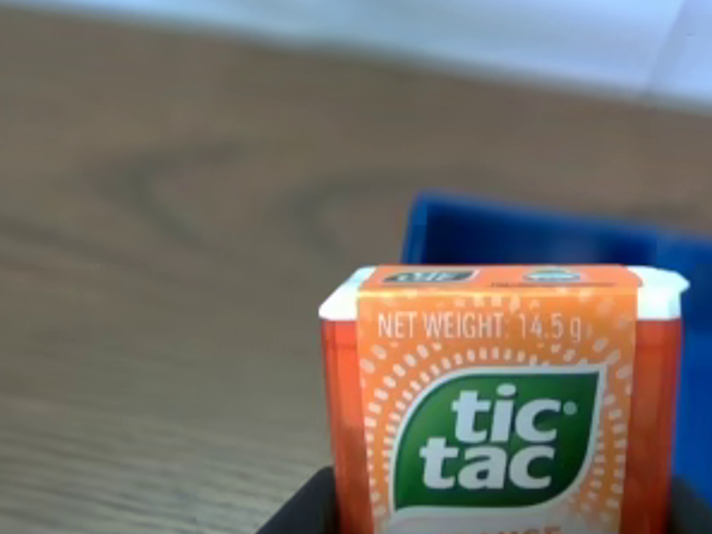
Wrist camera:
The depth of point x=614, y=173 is 38.6 cm.
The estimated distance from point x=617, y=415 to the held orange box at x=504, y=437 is 1.1 cm.
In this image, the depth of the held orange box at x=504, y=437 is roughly 7.7 cm.
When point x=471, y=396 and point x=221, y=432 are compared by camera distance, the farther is point x=221, y=432.
